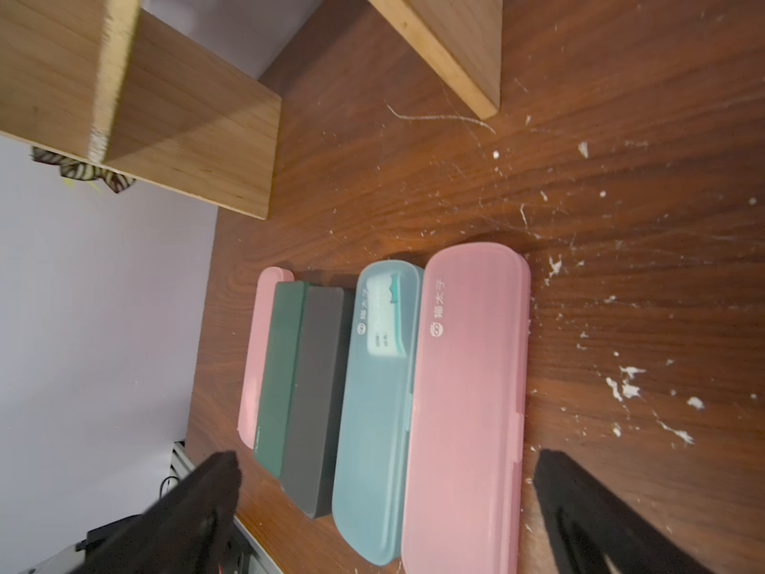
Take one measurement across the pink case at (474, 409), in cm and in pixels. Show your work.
Real size ≈ 7.7 cm
Edge pixels: (412, 406), (523, 412)
Apparent size = √((523 − 412)² + (412 − 406)²) = 111 px
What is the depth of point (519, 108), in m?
0.23
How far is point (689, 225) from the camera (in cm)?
15.5
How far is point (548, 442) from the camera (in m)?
0.18
